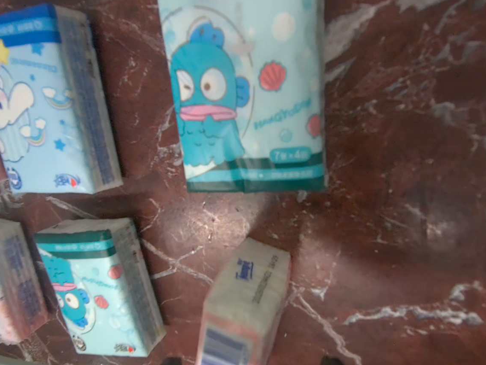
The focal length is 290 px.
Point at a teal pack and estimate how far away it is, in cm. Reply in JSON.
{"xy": [241, 6], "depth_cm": 8.6}
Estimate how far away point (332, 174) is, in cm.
12.5
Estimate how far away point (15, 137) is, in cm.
13.3
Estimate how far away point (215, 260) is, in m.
0.158
